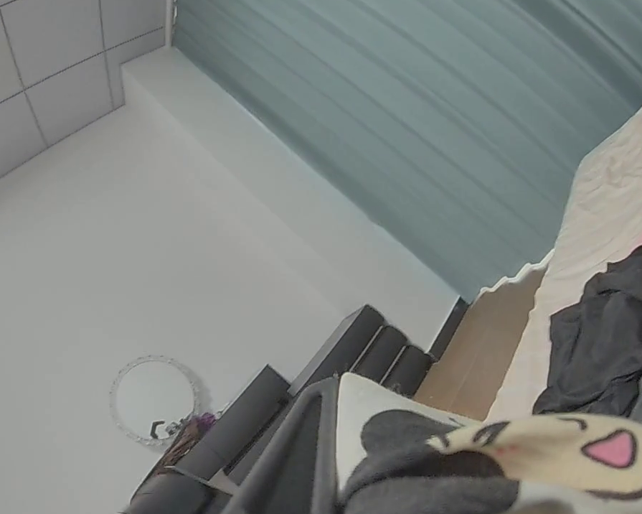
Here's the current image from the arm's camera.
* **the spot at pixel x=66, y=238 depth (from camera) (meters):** 2.12
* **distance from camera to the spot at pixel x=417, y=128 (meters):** 1.73
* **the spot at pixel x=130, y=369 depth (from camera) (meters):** 1.97
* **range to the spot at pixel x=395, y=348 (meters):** 2.15
